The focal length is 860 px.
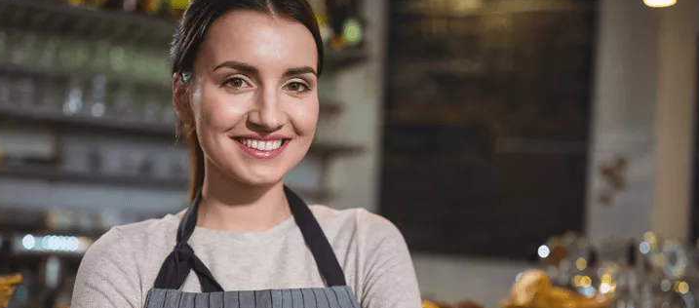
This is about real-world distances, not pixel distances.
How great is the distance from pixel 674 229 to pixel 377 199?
5.01 feet

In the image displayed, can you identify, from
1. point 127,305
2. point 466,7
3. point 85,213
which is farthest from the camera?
point 466,7

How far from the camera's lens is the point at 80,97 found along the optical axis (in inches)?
148

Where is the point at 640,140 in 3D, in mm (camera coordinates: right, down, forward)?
(1534, -69, 4551)

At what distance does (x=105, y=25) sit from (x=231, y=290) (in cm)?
285

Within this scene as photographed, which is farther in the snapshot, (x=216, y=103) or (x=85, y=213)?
(x=85, y=213)

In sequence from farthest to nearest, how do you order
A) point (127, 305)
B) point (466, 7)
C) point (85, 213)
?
point (466, 7) > point (85, 213) > point (127, 305)

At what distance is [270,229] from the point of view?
1323mm

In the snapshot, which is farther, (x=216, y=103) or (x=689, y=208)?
(x=689, y=208)

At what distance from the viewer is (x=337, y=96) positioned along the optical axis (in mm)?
4713

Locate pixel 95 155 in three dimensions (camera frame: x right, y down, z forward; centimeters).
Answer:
(-118, 1, 394)

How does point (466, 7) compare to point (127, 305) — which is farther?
point (466, 7)

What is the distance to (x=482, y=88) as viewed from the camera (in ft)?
15.3

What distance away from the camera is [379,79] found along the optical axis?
476 cm

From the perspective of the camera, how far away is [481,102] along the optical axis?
4638 millimetres

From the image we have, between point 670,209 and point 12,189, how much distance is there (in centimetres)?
321

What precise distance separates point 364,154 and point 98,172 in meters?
1.51

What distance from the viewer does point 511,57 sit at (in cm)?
464

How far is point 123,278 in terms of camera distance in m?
1.21

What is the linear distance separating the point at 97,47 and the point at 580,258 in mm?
2535

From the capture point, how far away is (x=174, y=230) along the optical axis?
4.29 ft

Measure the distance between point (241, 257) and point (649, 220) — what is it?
3633mm

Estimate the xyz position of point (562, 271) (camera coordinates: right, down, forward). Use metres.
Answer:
(0.58, 0.32, 2.37)
